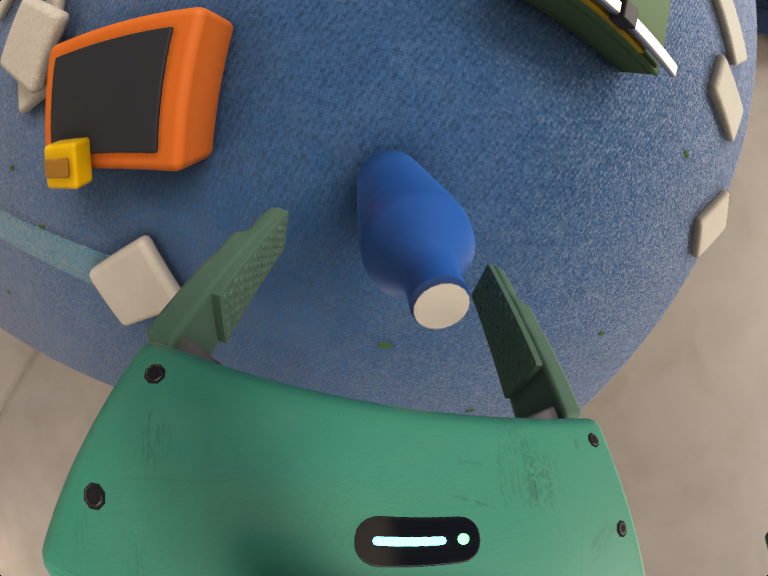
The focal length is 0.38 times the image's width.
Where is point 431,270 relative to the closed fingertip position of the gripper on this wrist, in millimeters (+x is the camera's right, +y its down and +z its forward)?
(15, 11, -48)

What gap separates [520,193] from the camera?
24.7cm

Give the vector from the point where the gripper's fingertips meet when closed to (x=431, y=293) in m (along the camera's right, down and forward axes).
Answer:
(0.014, 0.019, -0.052)

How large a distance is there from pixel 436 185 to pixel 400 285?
0.183 ft

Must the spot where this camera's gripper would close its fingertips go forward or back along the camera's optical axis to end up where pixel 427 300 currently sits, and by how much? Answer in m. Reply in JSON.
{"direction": "back", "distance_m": 0.050}

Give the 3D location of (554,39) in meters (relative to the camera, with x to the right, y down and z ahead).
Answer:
(0.152, -0.222, 0.157)

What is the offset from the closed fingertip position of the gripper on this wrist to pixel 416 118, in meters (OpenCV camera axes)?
(0.025, -0.119, 0.058)

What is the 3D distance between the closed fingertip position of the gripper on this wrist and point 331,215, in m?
0.12

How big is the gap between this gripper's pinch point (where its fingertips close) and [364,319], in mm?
184

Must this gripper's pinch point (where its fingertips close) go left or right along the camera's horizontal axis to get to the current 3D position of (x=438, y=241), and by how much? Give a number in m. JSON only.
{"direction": "right", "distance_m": 0.020}

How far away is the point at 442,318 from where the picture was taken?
101mm

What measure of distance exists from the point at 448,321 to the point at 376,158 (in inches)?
5.86

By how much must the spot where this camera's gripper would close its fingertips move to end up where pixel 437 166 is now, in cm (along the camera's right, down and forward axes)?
(4.4, -8.7, 8.4)

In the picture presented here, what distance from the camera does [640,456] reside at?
1082 millimetres

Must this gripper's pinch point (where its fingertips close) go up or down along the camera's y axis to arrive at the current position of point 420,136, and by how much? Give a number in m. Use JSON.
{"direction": "up", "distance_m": 0.107}

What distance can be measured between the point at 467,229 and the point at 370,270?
46mm

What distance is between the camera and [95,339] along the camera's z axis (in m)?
0.31

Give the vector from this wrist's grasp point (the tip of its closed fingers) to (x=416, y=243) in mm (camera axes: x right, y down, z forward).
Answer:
(11, 0, -36)

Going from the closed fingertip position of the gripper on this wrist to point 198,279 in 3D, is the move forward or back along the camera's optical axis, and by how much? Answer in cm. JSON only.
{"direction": "back", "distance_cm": 7.0}

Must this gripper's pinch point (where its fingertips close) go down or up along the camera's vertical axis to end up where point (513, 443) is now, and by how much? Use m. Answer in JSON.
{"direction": "down", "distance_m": 0.047}
